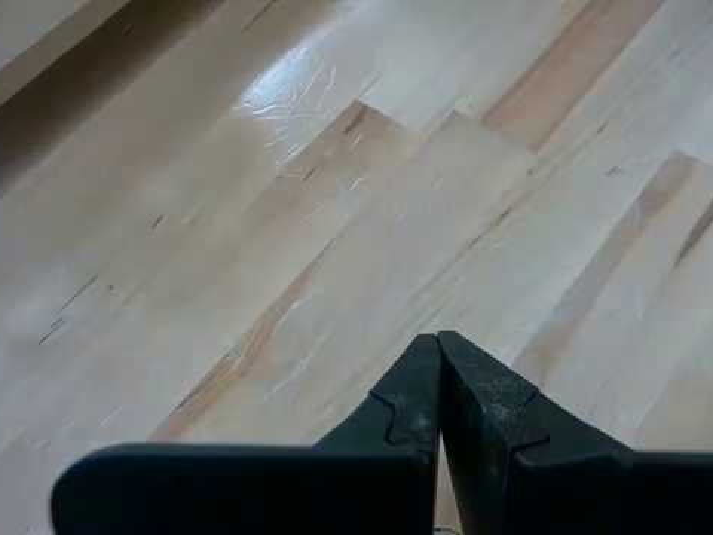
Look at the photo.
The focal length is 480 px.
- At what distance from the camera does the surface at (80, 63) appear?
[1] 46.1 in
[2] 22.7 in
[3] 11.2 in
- [3] 11.2 in
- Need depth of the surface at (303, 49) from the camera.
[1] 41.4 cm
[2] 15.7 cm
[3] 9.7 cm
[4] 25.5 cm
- [4] 25.5 cm
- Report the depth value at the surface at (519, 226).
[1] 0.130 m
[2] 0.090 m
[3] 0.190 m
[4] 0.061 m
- [3] 0.190 m
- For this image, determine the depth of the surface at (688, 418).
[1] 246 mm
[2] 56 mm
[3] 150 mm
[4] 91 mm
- [3] 150 mm
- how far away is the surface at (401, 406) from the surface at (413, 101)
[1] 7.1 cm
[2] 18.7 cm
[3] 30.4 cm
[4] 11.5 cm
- [2] 18.7 cm
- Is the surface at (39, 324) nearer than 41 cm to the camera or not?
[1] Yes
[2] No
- [1] Yes
